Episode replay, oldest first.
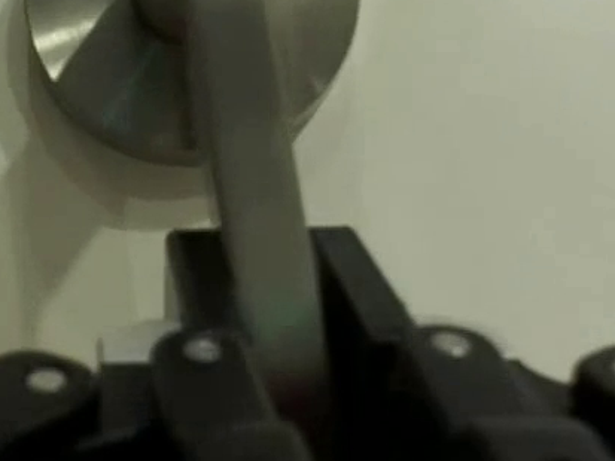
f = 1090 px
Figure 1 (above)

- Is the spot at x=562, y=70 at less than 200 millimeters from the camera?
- No.
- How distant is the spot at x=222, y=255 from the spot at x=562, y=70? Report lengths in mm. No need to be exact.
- Approximately 114 millimeters.
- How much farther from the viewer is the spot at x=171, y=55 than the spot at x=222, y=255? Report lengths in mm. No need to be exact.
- Approximately 64 millimeters.
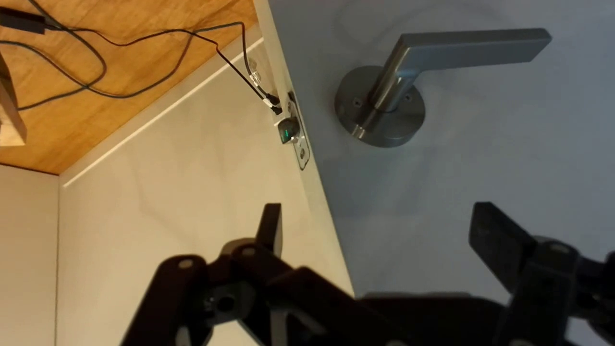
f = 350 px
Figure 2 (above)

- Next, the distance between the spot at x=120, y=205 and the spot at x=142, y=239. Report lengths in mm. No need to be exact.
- Approximately 253 millimeters.
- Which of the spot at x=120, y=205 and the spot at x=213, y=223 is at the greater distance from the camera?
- The spot at x=120, y=205.
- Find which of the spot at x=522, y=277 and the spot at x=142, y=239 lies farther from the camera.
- The spot at x=142, y=239.
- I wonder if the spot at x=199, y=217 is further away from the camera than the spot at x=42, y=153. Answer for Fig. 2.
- No.
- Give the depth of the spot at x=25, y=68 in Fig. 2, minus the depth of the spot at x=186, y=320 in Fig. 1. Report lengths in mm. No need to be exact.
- 1125 millimeters.
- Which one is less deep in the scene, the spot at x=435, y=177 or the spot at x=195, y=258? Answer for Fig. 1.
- The spot at x=195, y=258.
